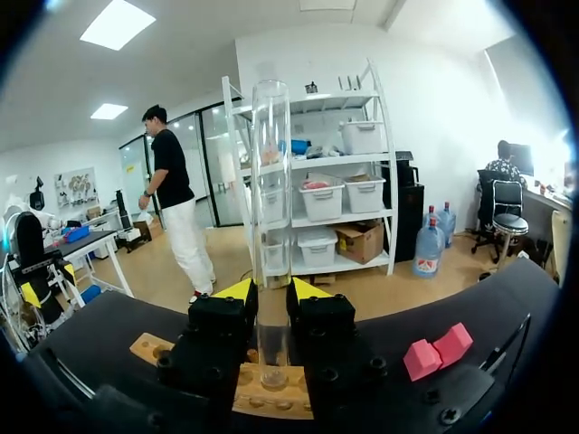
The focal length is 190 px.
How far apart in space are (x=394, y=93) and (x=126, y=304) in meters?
2.382

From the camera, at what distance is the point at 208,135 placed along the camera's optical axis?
3.178 meters

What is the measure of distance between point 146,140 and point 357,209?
4574 millimetres

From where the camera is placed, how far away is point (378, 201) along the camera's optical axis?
1.227 metres

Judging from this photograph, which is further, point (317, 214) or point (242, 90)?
point (242, 90)

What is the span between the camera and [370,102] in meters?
1.452

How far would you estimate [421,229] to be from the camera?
1.267 meters

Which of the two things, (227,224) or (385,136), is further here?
(227,224)

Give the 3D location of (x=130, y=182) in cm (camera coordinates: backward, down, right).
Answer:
(-381.3, -73.1, -378.5)

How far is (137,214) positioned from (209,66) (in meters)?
3.868

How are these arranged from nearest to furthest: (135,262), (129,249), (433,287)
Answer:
(433,287)
(135,262)
(129,249)

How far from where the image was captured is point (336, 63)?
55.64 inches

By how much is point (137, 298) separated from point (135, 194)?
3.481 m

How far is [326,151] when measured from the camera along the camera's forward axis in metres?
1.309

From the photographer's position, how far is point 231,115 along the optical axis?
125.4 centimetres

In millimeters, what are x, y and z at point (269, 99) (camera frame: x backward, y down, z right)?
(-87, -57, -5)

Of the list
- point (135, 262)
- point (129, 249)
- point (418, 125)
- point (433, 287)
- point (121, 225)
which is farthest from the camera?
point (121, 225)

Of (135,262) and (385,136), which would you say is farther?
(135,262)

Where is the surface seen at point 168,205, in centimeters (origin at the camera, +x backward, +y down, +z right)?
(-130.4, -3.7, -84.1)

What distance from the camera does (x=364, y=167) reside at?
1.657 meters

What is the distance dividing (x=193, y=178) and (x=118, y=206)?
174.2cm

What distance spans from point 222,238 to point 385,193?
2.442 metres

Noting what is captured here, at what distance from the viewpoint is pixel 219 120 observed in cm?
307.8
